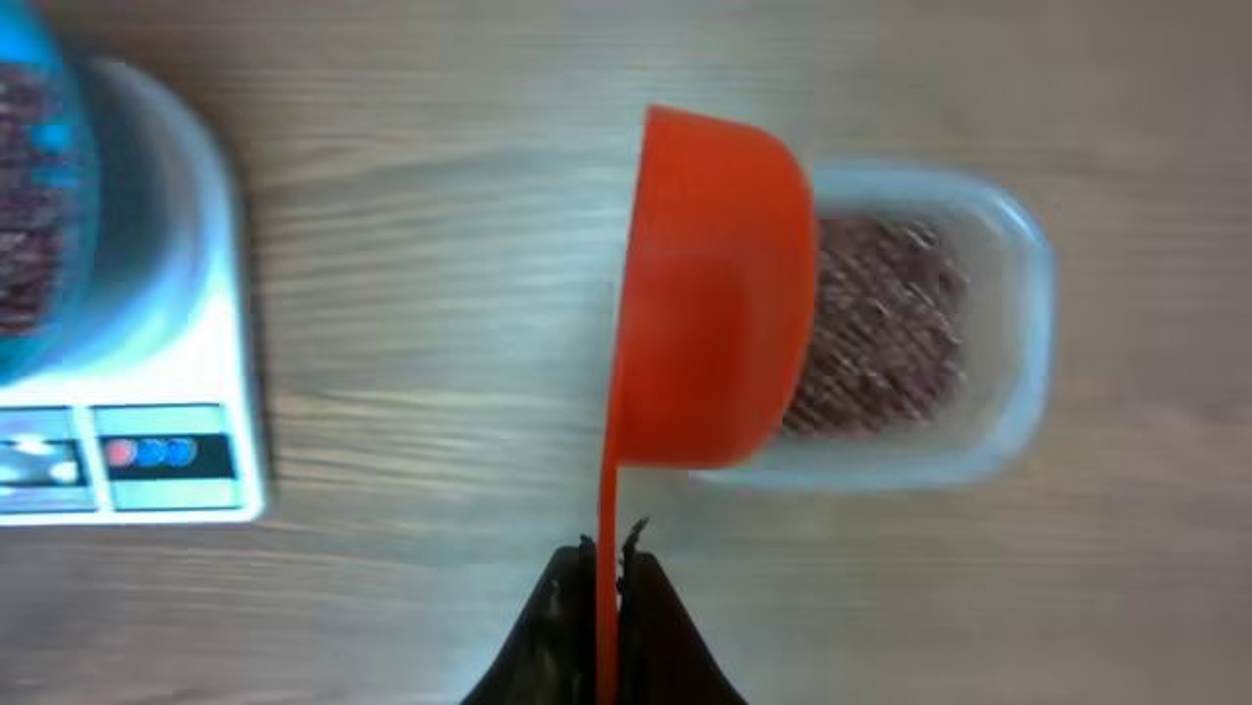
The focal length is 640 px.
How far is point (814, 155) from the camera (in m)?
0.30
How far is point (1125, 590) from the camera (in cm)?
32.1
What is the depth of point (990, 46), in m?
0.29
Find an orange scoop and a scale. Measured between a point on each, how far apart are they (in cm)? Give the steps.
Orange scoop: at (715, 320), depth: about 9.5 cm
Scale: at (132, 449), depth: about 30.1 cm
Gap across the image: about 25.4 cm
Depth gap = 30.1 - 9.5 = 20.6 cm
Distance = sqrt(gap across the image^2 + depth gap^2) = sqrt(25.4^2 + 20.6^2) = 32.7 cm
